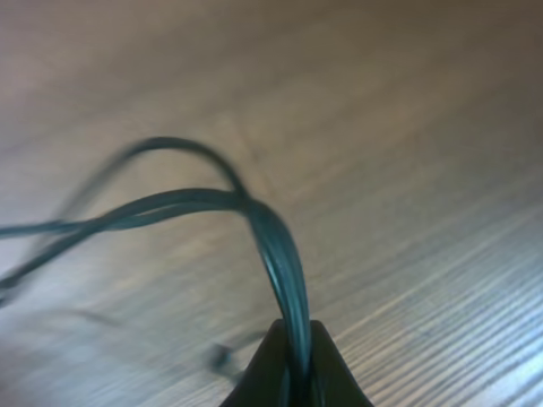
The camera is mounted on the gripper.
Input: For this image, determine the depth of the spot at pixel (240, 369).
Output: 30.1 cm.
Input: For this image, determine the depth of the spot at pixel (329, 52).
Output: 34.1 cm.
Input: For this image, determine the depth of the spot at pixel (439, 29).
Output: 34.5 cm.
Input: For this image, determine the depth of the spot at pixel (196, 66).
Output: 33.9 cm.
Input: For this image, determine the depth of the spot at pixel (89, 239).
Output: 31.6 cm.
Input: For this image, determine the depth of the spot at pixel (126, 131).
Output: 32.9 cm.
